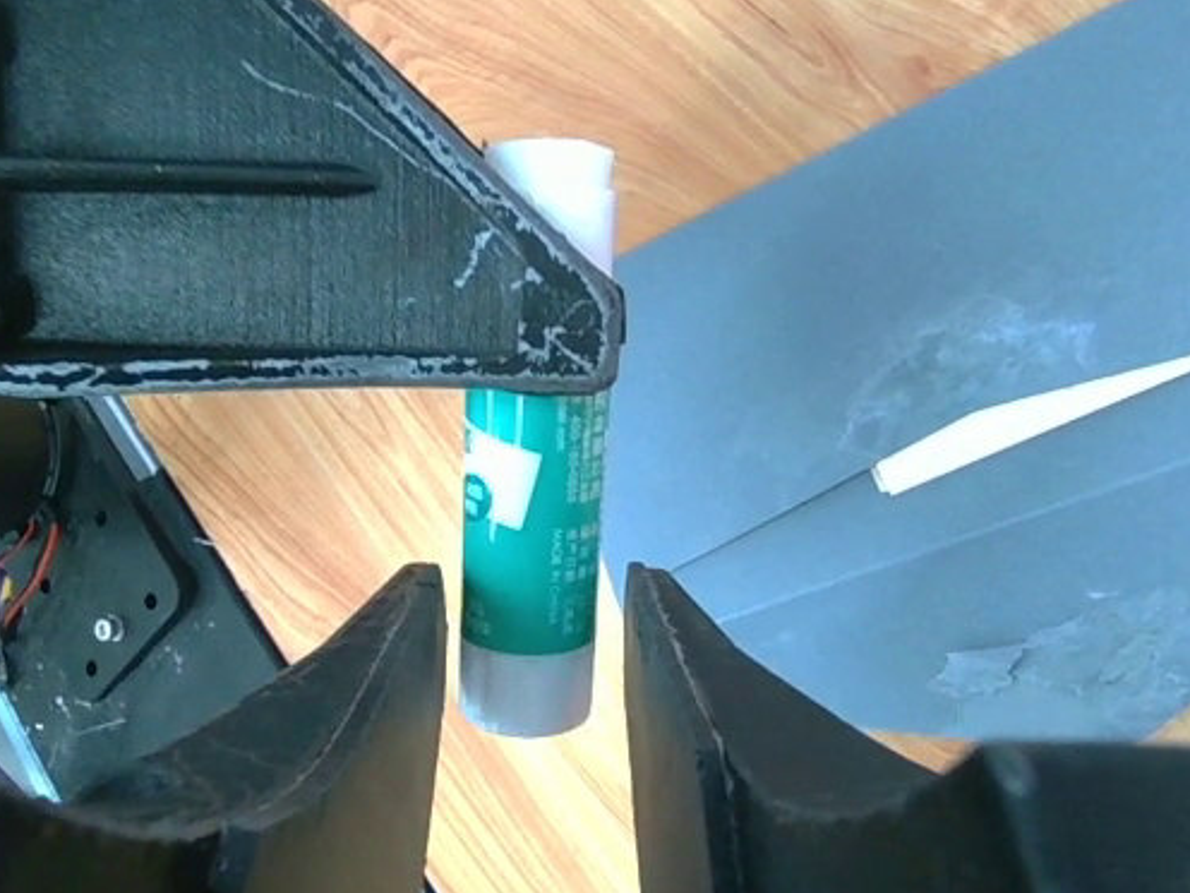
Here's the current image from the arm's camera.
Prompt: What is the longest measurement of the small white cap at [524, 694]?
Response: 1.7 centimeters

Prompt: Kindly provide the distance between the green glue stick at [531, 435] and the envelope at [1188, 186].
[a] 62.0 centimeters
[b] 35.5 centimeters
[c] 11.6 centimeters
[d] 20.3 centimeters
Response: [d] 20.3 centimeters

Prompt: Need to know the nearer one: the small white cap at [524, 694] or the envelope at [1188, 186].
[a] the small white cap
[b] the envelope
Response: [a] the small white cap

